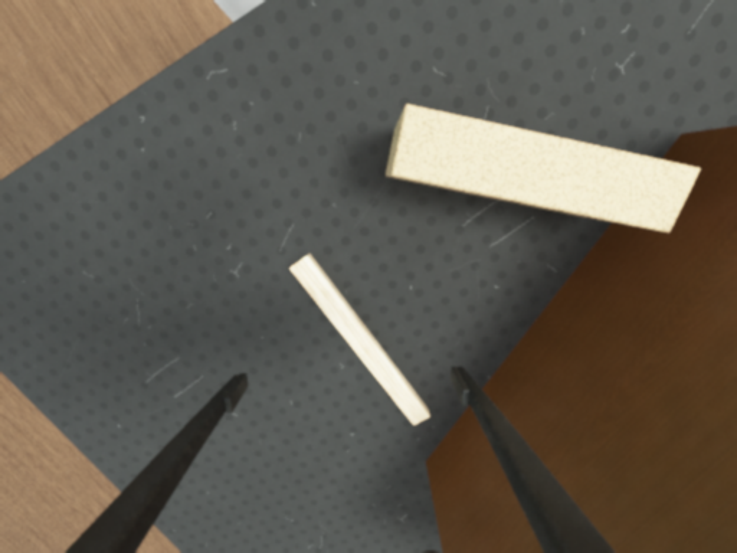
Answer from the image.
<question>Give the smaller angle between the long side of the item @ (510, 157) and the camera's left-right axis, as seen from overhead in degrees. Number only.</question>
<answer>11</answer>
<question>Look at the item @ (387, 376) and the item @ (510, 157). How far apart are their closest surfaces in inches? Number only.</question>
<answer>3</answer>
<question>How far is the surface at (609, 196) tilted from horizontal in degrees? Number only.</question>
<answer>0</answer>
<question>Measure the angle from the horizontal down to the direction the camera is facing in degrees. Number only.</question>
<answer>72</answer>
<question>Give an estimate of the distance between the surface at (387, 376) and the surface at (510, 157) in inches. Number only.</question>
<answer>7</answer>
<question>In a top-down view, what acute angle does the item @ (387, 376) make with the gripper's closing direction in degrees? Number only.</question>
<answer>57</answer>
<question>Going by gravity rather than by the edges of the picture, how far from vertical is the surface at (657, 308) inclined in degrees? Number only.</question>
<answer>0</answer>
